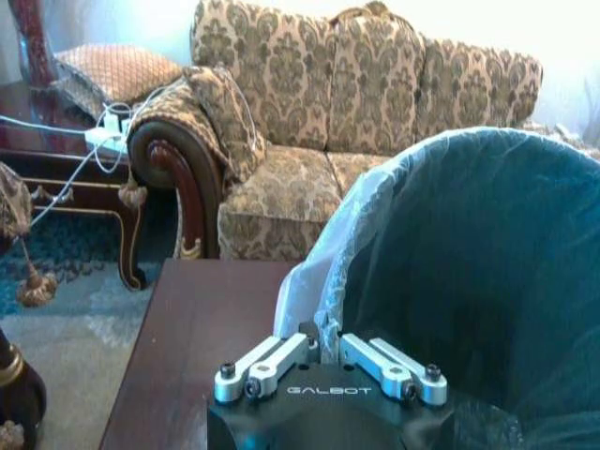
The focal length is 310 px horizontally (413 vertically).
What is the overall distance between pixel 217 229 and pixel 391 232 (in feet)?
3.485

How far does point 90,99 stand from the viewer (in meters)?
1.389

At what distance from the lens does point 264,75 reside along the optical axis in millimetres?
1584

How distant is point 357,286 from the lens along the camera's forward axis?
0.243m

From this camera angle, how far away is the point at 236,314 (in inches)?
26.57

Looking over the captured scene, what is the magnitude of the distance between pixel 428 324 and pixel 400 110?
5.243 ft

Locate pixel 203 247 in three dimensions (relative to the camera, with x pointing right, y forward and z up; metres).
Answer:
(-0.401, 1.237, -0.064)

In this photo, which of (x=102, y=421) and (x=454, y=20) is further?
(x=454, y=20)

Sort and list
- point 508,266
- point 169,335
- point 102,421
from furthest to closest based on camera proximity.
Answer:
point 102,421 → point 169,335 → point 508,266

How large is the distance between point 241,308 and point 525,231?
1.838 ft

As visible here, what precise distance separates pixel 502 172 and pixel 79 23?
217.7 cm

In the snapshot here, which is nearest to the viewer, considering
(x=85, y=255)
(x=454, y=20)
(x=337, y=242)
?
(x=337, y=242)

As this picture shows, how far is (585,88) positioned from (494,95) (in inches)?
40.89

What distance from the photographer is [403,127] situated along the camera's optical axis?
1.752 m

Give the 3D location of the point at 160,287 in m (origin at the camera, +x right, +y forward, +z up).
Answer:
(-0.330, 0.706, -0.107)

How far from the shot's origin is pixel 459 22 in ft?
6.312

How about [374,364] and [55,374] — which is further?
[55,374]

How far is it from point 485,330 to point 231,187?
1.082 meters

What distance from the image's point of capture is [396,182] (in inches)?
8.90

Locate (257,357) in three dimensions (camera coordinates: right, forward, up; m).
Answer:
(-0.024, 0.159, -0.052)

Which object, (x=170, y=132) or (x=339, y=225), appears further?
(x=170, y=132)

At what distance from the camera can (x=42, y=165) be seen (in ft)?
3.921

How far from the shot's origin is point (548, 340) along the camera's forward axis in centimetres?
26.4
